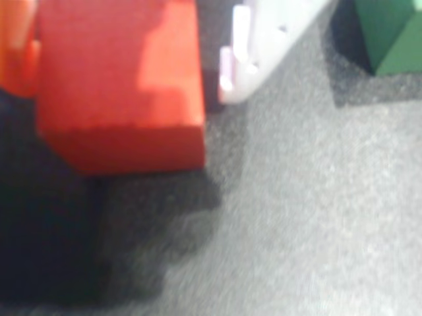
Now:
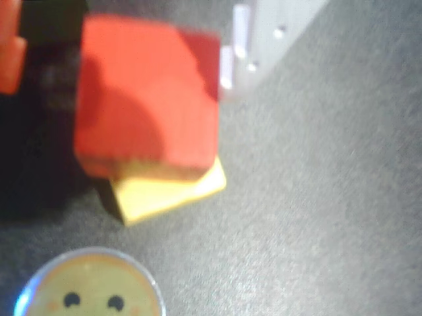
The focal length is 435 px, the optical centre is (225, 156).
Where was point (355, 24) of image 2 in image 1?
out of view
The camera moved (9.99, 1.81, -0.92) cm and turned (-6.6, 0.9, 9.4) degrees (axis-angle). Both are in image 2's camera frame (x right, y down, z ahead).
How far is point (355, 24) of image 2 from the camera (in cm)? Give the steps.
Match in image 1: out of view, so can't triangulate
Estimated depth: about 9.0 cm
